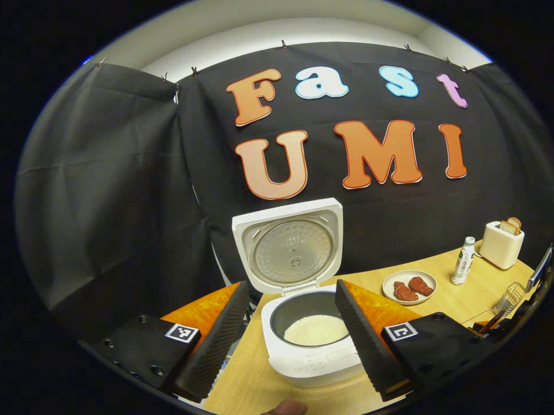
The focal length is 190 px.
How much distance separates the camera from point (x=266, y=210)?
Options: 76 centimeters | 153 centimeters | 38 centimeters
38 centimeters
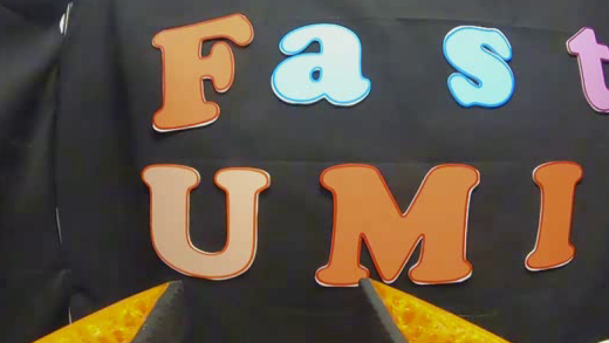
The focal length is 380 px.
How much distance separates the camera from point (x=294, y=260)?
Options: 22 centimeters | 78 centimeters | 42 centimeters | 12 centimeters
78 centimeters
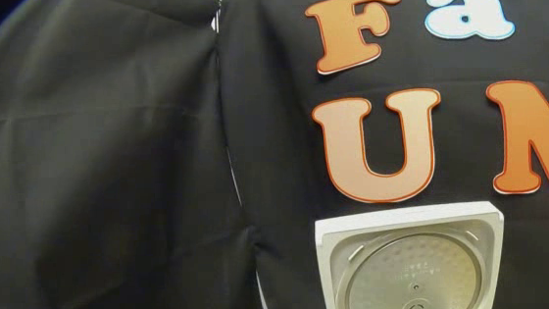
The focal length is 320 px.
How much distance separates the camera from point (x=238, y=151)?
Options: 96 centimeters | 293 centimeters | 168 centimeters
96 centimeters
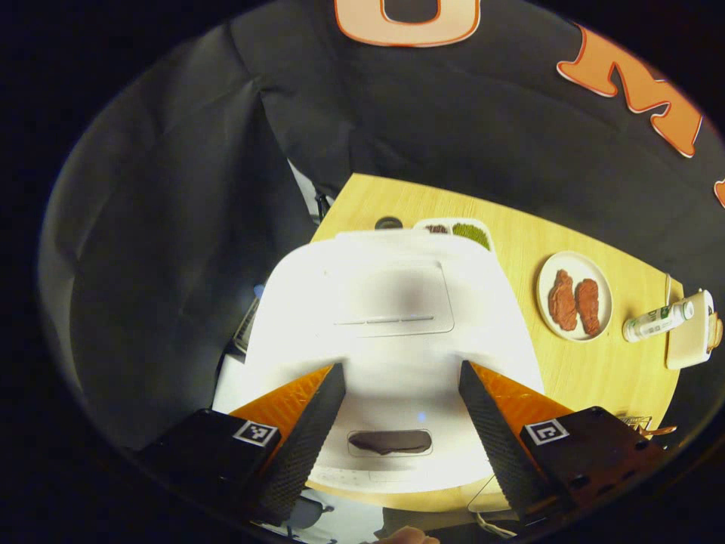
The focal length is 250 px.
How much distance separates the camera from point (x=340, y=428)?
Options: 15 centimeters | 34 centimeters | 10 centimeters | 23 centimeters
15 centimeters
